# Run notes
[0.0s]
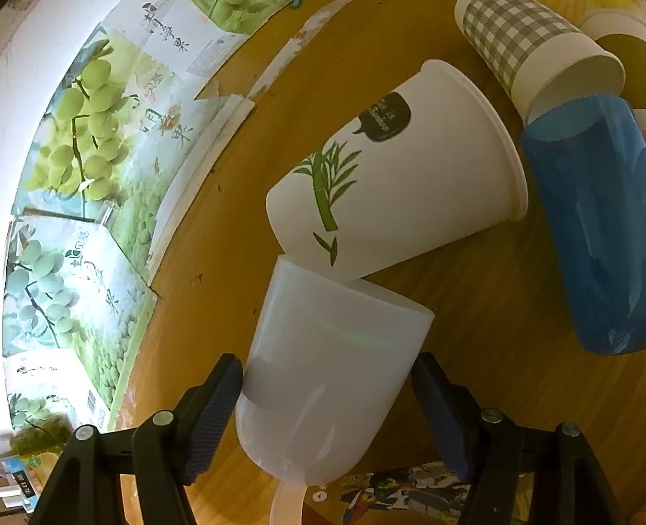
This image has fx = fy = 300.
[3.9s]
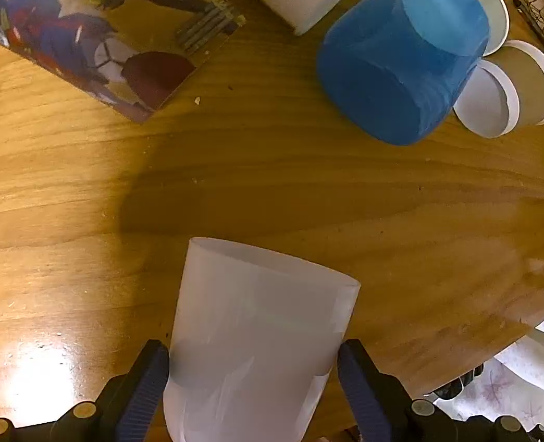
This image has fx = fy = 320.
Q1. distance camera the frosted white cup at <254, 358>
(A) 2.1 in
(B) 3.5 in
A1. (B) 3.5 in

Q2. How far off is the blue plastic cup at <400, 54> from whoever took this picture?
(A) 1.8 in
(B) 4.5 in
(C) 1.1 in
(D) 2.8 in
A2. (B) 4.5 in

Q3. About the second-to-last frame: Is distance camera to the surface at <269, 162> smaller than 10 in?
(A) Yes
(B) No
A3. (A) Yes

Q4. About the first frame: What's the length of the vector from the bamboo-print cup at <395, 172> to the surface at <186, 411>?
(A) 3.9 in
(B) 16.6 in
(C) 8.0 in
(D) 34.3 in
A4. (A) 3.9 in

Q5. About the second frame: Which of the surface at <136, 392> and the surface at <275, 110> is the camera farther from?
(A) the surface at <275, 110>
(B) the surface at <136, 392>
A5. (A) the surface at <275, 110>

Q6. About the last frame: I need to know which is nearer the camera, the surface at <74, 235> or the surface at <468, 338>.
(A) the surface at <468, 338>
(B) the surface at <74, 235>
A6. (B) the surface at <74, 235>

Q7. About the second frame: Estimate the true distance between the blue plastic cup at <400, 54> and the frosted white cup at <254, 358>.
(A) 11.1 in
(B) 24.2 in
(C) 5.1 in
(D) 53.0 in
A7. (C) 5.1 in

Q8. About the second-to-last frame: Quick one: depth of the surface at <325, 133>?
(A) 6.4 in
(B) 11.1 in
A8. (A) 6.4 in

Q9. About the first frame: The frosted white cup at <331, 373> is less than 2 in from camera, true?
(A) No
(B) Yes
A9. (A) No

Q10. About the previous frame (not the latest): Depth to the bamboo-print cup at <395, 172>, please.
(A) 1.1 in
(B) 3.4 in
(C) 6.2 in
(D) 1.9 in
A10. (B) 3.4 in

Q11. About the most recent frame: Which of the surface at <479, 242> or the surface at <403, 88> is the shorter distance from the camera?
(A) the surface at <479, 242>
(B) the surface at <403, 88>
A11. (B) the surface at <403, 88>

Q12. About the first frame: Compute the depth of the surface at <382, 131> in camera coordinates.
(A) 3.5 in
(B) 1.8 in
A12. (A) 3.5 in

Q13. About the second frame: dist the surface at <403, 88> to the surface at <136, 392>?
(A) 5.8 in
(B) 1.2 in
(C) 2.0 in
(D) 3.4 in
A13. (A) 5.8 in

